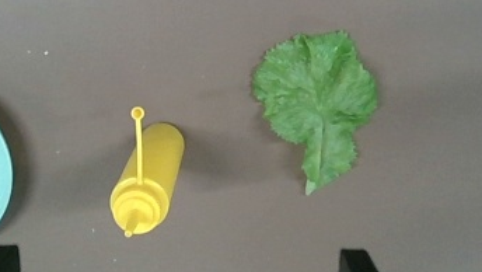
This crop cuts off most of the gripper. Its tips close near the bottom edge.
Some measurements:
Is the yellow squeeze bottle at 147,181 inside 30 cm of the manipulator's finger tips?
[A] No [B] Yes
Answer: B
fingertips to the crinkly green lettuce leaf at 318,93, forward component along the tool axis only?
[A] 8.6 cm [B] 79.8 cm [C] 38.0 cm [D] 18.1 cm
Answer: C
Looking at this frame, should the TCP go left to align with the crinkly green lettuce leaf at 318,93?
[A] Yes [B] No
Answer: B
